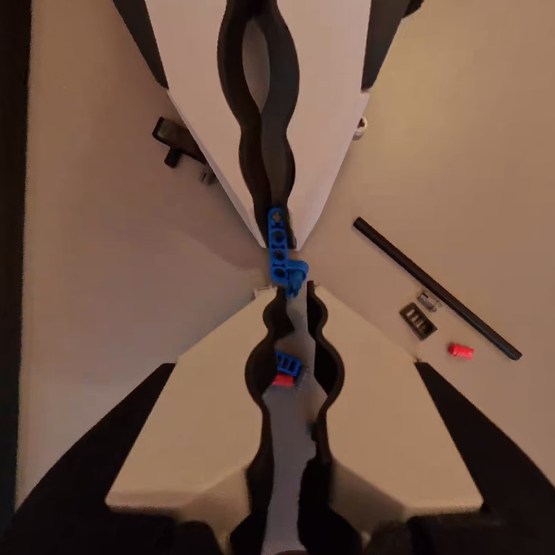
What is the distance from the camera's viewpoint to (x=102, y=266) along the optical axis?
6.75 inches

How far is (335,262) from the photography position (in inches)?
6.72

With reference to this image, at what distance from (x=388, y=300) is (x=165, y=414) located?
0.388 ft

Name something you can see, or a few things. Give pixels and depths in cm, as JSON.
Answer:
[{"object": "pin", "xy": [297, 273], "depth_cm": 16.0}, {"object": "beam", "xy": [279, 250], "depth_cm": 15.9}]

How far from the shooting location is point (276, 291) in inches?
4.90

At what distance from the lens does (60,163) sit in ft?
0.579

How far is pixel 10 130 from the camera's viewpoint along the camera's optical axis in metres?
0.171

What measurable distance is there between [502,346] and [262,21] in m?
0.177

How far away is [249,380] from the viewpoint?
0.288ft

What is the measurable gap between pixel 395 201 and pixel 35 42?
0.168 m

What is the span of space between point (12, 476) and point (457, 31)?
27.4cm

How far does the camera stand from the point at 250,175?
0.144 meters

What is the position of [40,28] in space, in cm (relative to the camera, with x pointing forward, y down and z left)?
(18.3, -10.2, 9.9)

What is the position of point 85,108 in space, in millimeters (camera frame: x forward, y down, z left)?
(179, -70, 81)

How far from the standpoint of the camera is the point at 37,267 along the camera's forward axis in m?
0.172
